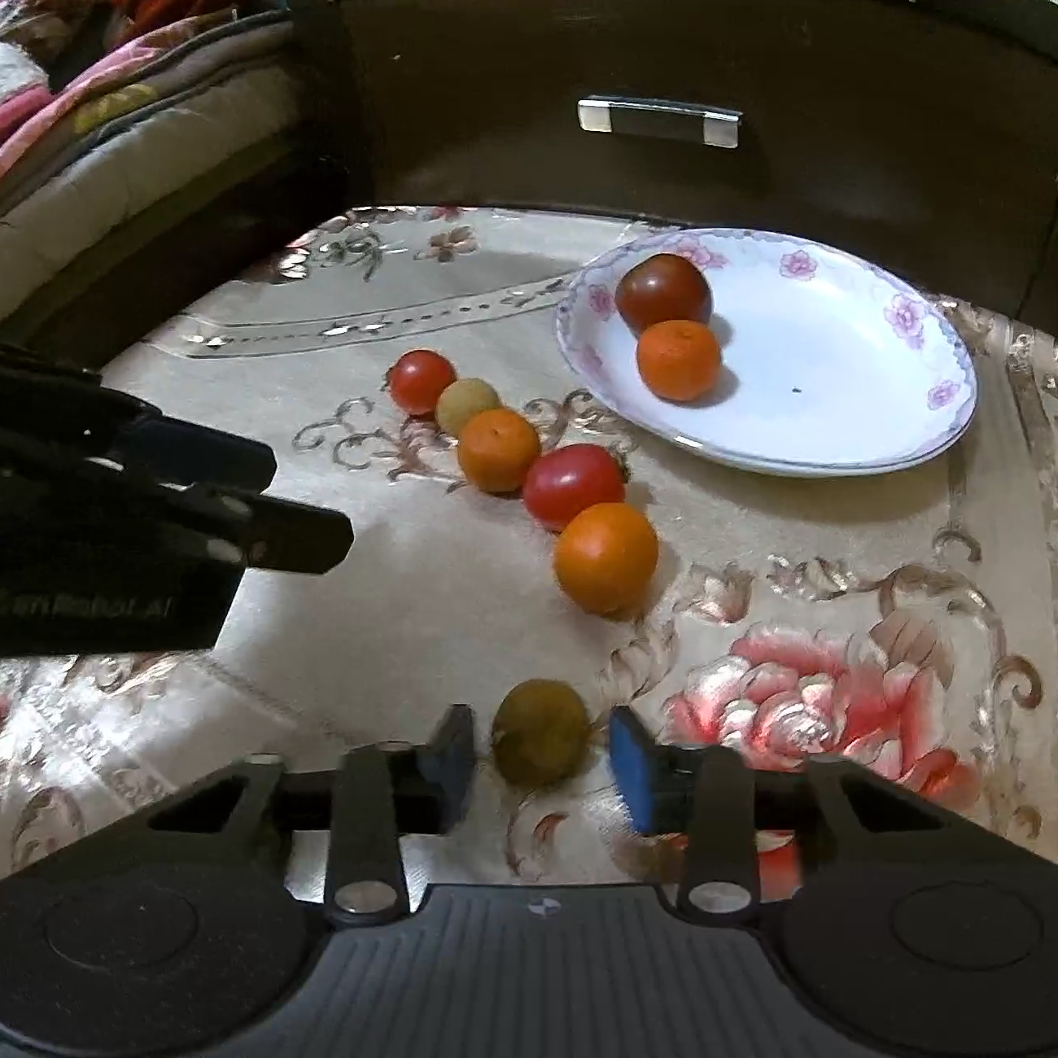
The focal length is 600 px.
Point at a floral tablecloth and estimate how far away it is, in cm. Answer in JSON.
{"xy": [828, 692], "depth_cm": 16.4}
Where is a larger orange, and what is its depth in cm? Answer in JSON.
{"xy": [605, 558], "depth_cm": 17.3}
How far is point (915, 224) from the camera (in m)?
0.239
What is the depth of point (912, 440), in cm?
19.1
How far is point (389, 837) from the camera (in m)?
0.068
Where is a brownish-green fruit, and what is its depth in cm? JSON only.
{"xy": [539, 730], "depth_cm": 14.9}
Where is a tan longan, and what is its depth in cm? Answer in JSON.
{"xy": [467, 404], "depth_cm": 22.6}
